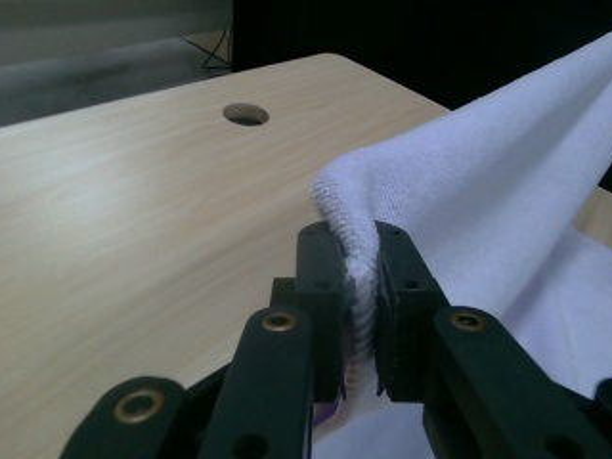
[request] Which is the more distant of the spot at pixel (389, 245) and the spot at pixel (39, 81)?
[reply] The farther one is the spot at pixel (39, 81).
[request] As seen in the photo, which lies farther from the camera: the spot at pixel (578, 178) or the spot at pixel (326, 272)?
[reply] The spot at pixel (578, 178) lies farther out.
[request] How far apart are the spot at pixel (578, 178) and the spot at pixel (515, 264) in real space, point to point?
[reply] Straight line: 0.074 meters.
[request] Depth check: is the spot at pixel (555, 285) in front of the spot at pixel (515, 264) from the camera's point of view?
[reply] no
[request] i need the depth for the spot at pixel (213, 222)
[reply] About 0.317 meters.
